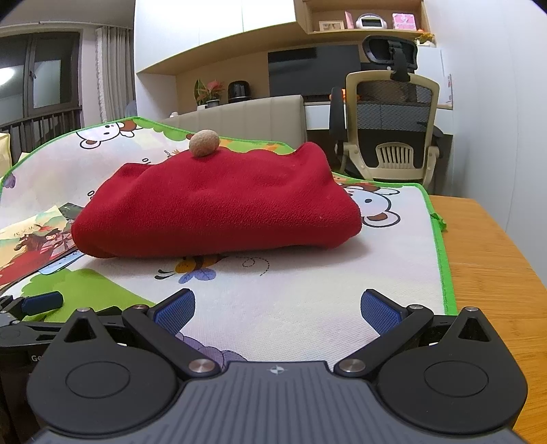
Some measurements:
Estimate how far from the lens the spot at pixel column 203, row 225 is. About 0.8 feet from the camera.
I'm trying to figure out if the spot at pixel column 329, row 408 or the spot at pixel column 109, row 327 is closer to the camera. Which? the spot at pixel column 329, row 408
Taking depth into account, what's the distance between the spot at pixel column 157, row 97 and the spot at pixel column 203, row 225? Around 7.8 feet.
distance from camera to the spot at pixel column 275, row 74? Depth: 5.5 feet.
